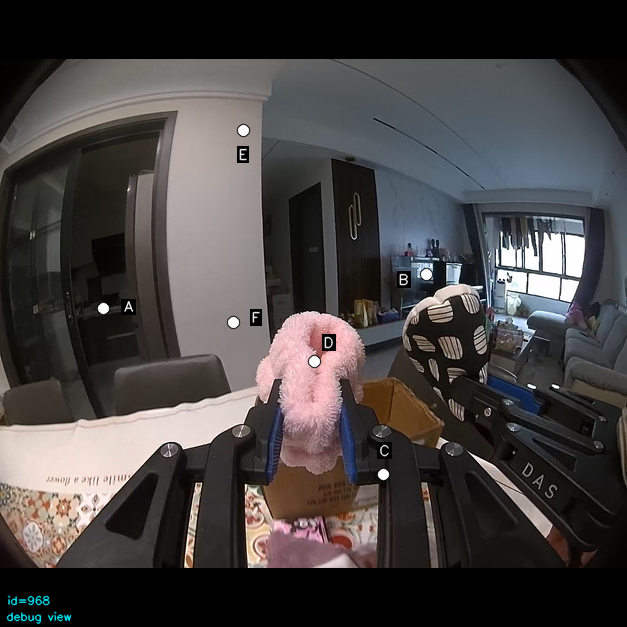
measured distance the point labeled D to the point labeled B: 371.9 cm.
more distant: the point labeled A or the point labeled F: The point labeled A.
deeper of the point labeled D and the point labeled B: The point labeled B.
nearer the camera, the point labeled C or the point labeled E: The point labeled C.
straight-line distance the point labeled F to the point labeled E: 128.6 cm.
